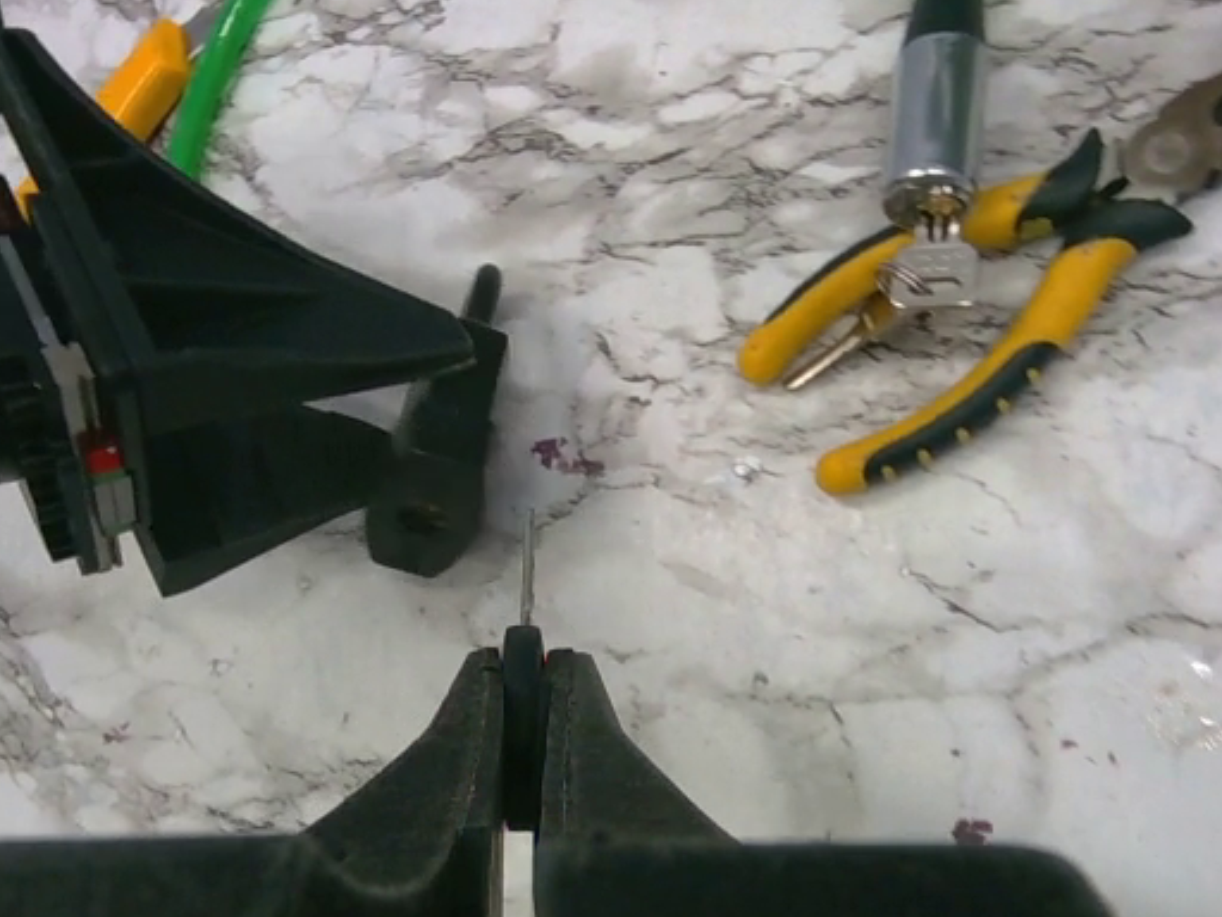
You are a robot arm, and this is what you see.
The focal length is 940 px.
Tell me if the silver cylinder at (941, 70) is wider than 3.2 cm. no
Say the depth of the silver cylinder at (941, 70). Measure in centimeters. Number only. 21.1
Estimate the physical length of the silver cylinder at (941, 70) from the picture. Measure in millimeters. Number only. 41
